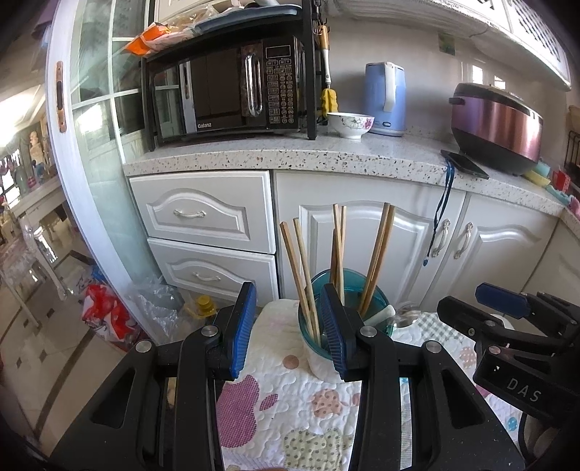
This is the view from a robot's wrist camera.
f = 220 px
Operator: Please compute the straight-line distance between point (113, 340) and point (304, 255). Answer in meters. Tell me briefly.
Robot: approx 0.986 m
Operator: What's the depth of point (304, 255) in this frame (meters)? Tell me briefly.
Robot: Point (304, 255) sits about 0.231 m away.
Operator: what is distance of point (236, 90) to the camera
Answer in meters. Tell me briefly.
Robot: The depth is 0.454 m.
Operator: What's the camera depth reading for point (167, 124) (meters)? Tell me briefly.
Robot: 0.559 m or so.
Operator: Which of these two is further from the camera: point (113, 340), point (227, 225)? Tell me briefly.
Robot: point (113, 340)
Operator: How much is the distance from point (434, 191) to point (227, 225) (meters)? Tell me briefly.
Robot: 0.496 m or so.
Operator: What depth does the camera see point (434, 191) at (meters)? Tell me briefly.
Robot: I'd say 0.393 m.
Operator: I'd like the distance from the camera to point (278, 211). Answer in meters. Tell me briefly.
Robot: 0.521 m or so.
